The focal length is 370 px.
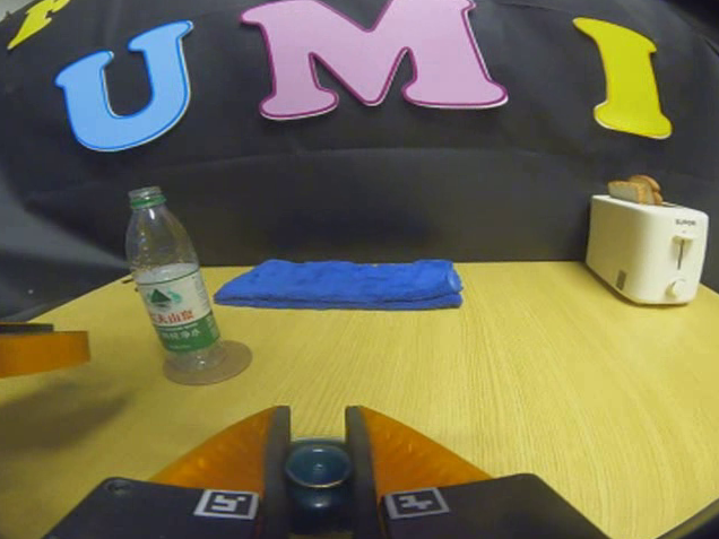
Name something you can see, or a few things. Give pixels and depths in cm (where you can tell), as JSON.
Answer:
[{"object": "small dark knob", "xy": [317, 464], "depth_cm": 9.9}, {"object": "white toaster", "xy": [647, 250]}, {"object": "folded blue towel", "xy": [341, 283], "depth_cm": 54.8}]

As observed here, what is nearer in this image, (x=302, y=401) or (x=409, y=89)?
(x=302, y=401)

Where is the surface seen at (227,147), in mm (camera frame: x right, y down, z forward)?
(-219, -241, 558)

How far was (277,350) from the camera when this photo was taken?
390 millimetres

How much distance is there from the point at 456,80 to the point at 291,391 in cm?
55.2

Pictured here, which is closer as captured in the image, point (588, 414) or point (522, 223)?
point (588, 414)

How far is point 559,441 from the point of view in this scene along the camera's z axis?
0.713 feet

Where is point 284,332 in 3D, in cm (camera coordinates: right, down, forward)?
(-9.2, 8.9, 43.5)

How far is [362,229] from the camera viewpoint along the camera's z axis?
0.629 m

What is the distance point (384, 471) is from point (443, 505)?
0.027 m

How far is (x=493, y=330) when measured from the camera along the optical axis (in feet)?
1.354

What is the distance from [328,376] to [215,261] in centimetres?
45.1

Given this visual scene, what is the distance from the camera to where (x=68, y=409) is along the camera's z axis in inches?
10.08

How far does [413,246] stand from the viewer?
0.642 meters

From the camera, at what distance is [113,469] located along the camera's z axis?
0.192 meters

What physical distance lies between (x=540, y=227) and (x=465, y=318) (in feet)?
0.984

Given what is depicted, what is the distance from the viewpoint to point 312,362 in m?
0.367
